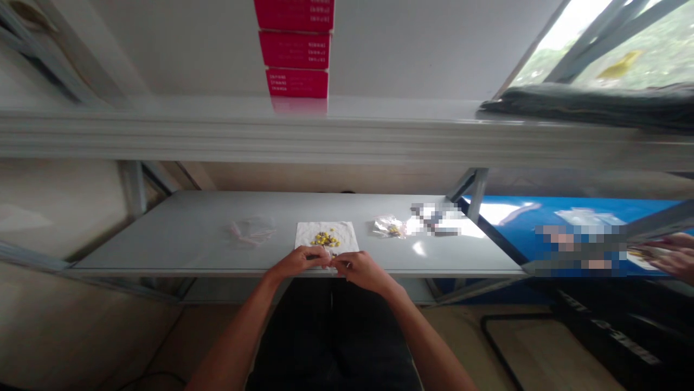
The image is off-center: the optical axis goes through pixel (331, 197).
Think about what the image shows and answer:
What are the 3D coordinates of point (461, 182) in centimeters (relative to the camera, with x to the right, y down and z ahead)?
(50.8, -7.6, 67.5)

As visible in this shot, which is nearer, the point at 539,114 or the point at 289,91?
the point at 539,114

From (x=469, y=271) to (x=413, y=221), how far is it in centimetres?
21.9

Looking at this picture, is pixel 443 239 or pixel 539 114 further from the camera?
pixel 443 239

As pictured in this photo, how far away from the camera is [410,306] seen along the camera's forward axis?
29.7 cm

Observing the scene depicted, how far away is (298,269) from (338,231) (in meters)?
0.198

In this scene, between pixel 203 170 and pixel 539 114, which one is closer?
pixel 539 114

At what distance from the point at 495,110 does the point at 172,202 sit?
92.2 centimetres

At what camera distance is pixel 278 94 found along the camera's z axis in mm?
314

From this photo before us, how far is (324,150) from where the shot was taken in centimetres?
14.7

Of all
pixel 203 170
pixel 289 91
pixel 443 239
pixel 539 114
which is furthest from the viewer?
pixel 203 170

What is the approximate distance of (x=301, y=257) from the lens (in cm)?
38.4

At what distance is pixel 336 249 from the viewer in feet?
1.548

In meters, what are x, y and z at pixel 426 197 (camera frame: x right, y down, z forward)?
(0.376, 0.006, 0.686)

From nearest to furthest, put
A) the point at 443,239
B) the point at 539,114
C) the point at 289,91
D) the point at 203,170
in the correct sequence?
the point at 539,114 < the point at 289,91 < the point at 443,239 < the point at 203,170

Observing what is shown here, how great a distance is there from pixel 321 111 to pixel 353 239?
0.427 metres

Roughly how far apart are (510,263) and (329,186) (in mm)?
765

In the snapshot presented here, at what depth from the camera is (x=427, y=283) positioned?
84.9cm

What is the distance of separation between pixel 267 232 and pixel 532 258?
2.416 feet

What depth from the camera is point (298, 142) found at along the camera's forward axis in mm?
141

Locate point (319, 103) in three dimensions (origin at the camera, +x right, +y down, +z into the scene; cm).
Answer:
(-2.3, -23.3, 32.4)

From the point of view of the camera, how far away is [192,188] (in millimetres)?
812

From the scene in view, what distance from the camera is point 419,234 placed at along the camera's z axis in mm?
533
